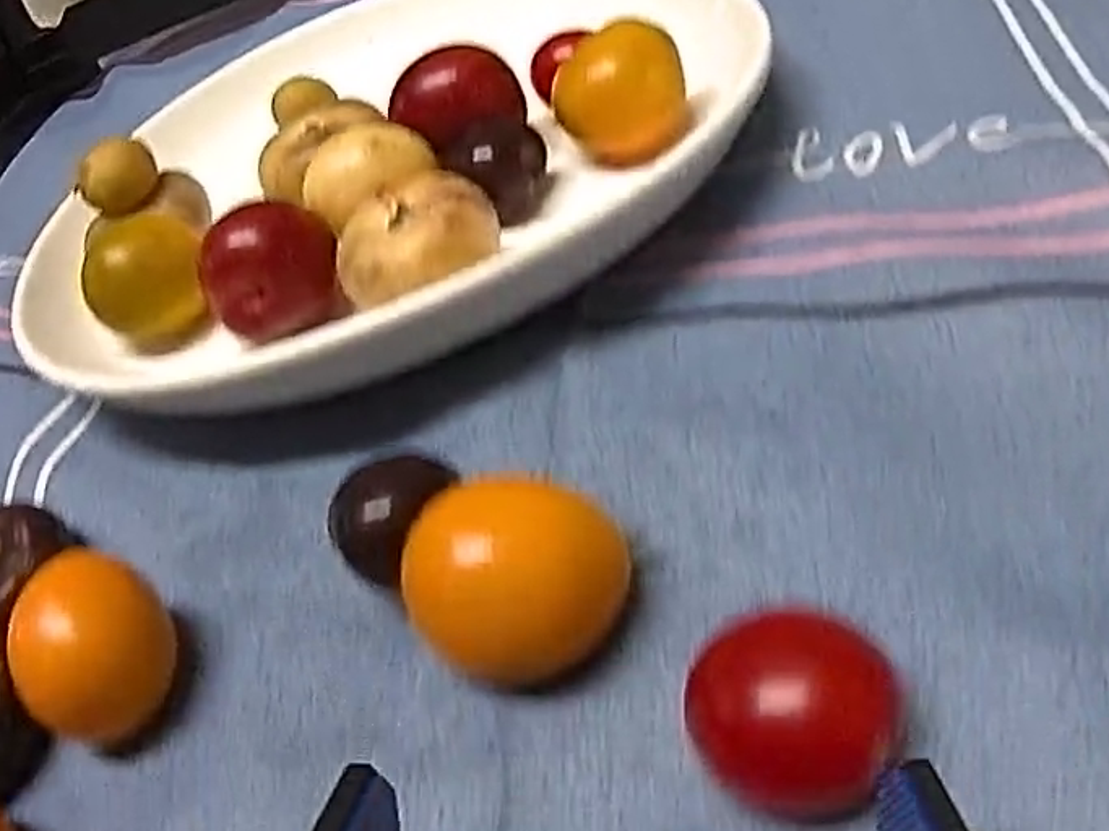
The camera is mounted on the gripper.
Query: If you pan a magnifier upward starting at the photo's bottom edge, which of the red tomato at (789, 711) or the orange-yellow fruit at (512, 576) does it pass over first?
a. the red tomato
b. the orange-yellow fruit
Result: a
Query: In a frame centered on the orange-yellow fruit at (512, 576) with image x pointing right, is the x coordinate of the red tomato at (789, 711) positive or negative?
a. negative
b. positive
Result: b
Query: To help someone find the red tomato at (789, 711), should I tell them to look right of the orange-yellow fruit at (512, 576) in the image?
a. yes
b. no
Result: a
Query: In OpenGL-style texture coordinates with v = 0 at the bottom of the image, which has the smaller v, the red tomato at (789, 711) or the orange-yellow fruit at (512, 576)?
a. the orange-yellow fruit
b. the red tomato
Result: b
